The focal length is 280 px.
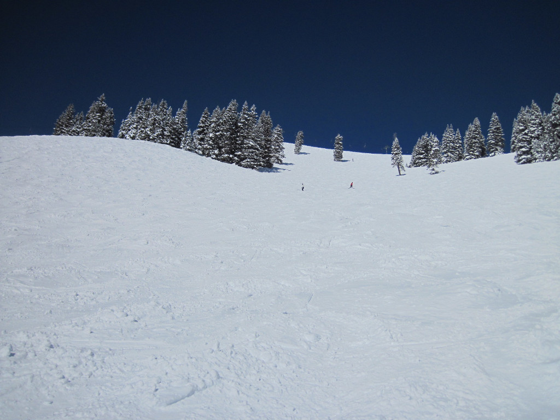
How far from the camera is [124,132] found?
61.2 metres

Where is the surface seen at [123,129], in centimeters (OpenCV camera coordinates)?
(-3468, -1780, 6134)

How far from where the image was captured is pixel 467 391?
5117 mm

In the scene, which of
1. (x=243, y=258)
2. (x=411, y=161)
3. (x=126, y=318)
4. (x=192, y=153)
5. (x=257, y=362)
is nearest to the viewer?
(x=257, y=362)

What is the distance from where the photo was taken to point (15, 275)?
9336mm

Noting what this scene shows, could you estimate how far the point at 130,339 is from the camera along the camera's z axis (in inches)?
262

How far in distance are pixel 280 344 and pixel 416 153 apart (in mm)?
70094

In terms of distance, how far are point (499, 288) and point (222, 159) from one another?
41.4 meters

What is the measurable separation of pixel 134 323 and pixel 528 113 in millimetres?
70100

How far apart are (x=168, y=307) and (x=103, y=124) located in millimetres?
64807

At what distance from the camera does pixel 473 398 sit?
195 inches

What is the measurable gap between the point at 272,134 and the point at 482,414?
2247 inches

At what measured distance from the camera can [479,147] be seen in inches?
2424

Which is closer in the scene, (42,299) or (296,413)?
(296,413)

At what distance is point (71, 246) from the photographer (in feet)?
40.2

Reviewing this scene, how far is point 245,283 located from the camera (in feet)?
32.3

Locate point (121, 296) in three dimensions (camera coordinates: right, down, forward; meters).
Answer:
(-4.93, 2.70, 8.59)

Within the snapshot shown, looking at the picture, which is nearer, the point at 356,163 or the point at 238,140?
the point at 238,140

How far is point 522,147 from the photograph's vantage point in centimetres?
4441

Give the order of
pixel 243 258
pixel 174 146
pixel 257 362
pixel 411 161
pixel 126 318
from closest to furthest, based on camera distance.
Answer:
pixel 257 362, pixel 126 318, pixel 243 258, pixel 174 146, pixel 411 161

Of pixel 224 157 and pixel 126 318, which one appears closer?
pixel 126 318

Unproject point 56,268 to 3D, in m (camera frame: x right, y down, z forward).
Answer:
(-8.22, 2.14, 10.16)

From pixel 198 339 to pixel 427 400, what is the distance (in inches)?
195
